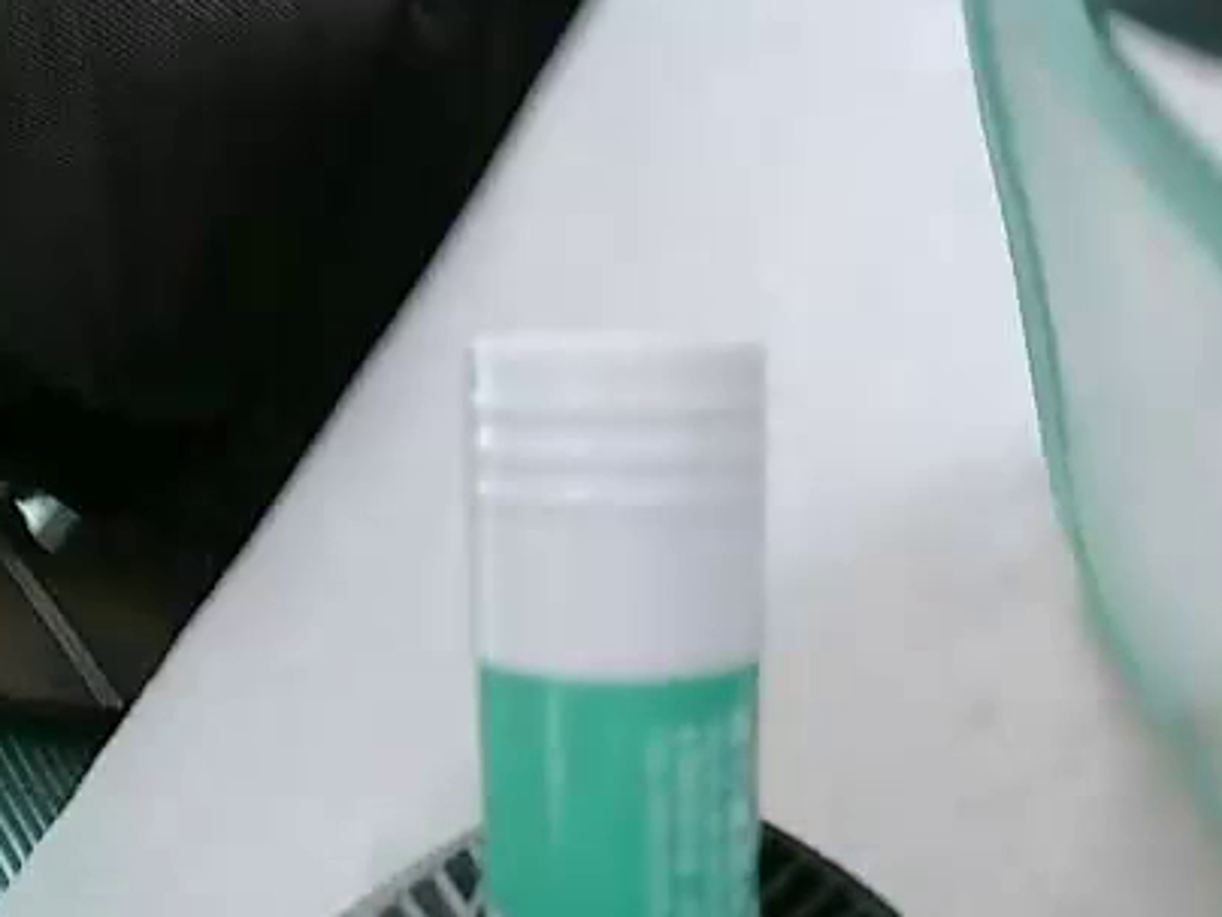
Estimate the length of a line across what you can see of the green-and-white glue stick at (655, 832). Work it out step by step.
Actual size ≈ 2.1 cm
Opposite edges: (485, 832), (757, 832)
Size in the image = 757 − 485 = 272 px
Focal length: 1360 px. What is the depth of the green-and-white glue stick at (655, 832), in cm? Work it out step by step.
Depth = focal length × actual size ÷ size in the image = 1360 × 2.1 ÷ 272 = 10.5 cm
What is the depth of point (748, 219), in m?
0.421
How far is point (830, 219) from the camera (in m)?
0.406
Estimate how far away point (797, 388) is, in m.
0.400
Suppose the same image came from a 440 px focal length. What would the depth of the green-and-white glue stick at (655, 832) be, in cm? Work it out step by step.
Depth = focal length × actual size ÷ size in the image = 440 × 2.1 ÷ 272 = 3.4 cm
